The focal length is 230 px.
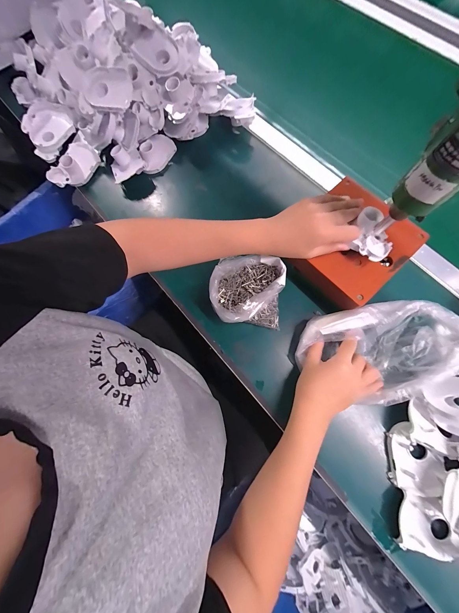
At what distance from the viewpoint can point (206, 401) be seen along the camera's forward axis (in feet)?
1.383

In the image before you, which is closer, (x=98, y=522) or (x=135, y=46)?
(x=98, y=522)

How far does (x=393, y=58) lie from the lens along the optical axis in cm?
101.3

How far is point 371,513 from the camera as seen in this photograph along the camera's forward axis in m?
0.326

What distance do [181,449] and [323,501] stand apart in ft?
1.424

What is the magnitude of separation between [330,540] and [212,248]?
2.422ft

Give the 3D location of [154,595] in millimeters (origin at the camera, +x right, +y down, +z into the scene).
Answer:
(-55, 209, 174)

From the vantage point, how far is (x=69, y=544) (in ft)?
0.509

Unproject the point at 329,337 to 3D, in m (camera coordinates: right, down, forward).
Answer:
(0.143, 0.044, 0.346)

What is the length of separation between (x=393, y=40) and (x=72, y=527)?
5.494 feet

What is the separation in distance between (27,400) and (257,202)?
0.462 meters

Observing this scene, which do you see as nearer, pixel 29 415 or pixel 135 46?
pixel 29 415

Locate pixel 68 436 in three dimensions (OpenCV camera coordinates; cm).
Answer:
(-13.5, 10.8, 19.4)

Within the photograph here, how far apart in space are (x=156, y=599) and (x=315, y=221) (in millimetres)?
368

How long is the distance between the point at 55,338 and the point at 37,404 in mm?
58

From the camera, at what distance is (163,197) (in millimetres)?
467

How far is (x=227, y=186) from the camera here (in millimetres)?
463

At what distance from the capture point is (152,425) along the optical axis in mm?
261

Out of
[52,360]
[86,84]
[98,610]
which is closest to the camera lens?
[98,610]

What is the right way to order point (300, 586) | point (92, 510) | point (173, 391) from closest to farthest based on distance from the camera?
1. point (92, 510)
2. point (173, 391)
3. point (300, 586)

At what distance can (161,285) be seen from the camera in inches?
15.76

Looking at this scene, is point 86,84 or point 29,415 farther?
point 86,84

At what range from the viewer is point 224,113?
0.449m
